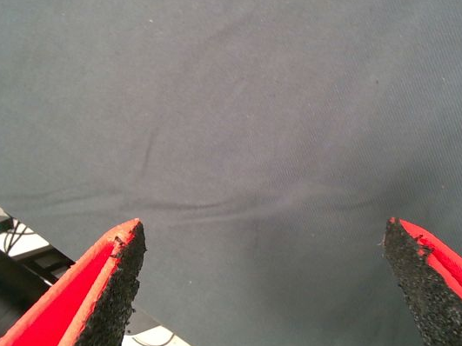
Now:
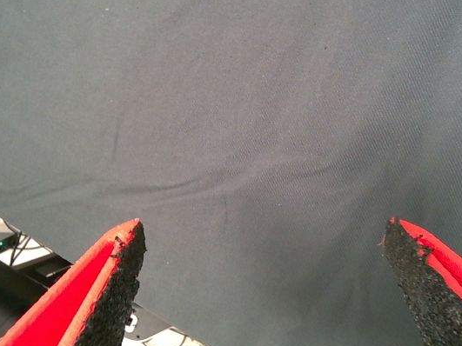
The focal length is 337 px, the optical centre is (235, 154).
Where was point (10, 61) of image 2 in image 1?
[44, 64]
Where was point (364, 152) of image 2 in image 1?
[406, 191]
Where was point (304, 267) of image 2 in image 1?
[332, 299]
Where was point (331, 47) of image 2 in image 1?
[382, 82]
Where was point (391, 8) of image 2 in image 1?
[450, 48]
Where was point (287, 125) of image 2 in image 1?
[329, 156]
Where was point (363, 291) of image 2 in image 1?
[390, 329]
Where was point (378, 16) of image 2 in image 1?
[435, 55]
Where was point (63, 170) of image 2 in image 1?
[89, 180]
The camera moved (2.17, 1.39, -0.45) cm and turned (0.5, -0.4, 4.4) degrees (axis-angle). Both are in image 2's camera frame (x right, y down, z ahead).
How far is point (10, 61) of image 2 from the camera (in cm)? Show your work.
Match in image 1: (44, 64)
Lens distortion: small
Corrected for the turn = (44, 64) rotated by (-0.5, 0.4, -4.4) degrees = (41, 82)
Disparity in x = 41 − 10 = 31 px
Pixels from centre = 41 − 235 = -194 px
Depth = (focal length × move right − pixels from centre × move ahead) ÷ disparity = (337 × 2.17 − (-194) × (-0.45)) ÷ 31 = (731.29 − 87.3) ÷ 31 = 643.99 ÷ 31 = 20.8 cm
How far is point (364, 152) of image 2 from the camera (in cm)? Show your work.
Match in image 1: (406, 191)
Lens distortion: small
Corrected for the turn = (406, 191) rotated by (-0.5, 0.4, -4.4) degrees = (412, 181)
Disparity in x = 412 − 364 = 48 px
Pixels from centre = 412 − 235 = 177 px
Depth = (focal length × move right − pixels from centre × move ahead) ÷ disparity = (337 × 2.17 − 177 × (-0.45)) ÷ 48 = (731.29 − (-79.65)) ÷ 48 = 810.94 ÷ 48 = 16.9 cm
